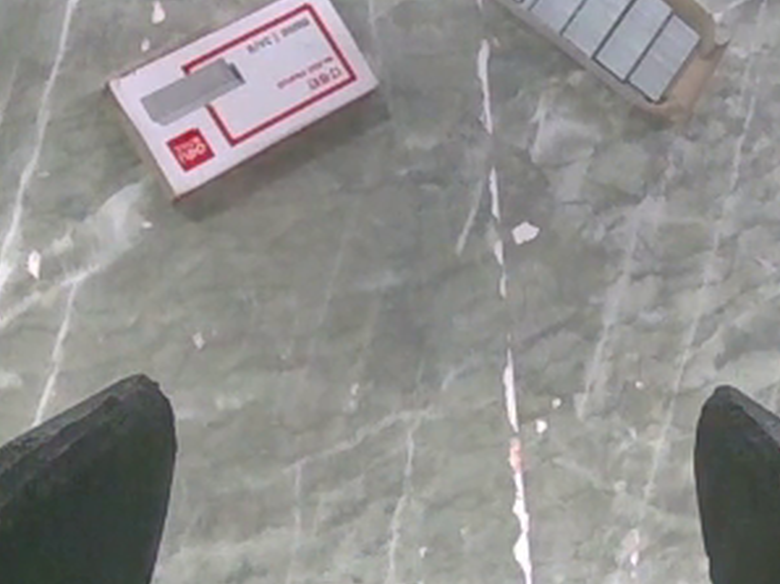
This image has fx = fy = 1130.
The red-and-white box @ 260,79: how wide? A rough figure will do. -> Somewhere near 4 cm.
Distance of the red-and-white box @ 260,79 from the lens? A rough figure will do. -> That's 32 cm.
